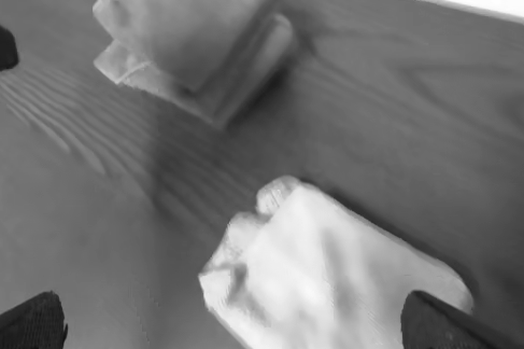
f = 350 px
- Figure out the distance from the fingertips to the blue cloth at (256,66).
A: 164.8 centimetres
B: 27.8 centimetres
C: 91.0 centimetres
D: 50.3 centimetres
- B
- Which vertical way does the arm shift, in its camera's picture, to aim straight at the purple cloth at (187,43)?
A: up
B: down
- A
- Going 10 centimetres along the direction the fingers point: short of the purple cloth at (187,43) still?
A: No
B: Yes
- B
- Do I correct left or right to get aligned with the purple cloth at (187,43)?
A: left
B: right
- A
